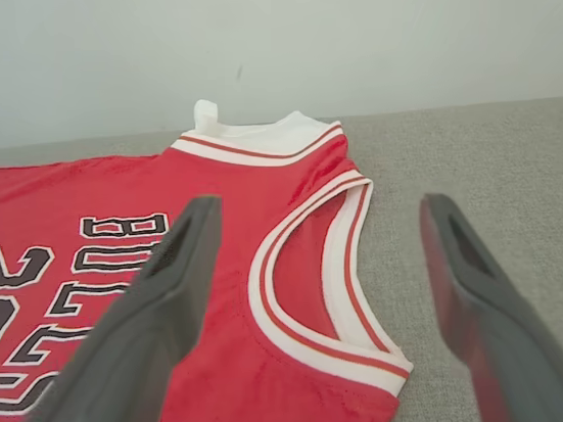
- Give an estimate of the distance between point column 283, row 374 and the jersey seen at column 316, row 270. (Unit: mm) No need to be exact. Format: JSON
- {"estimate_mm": 65}
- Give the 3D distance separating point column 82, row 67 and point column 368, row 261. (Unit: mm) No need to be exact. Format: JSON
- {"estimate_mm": 481}
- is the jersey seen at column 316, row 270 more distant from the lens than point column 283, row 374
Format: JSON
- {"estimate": true}
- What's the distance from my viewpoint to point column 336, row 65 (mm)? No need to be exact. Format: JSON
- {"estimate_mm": 578}
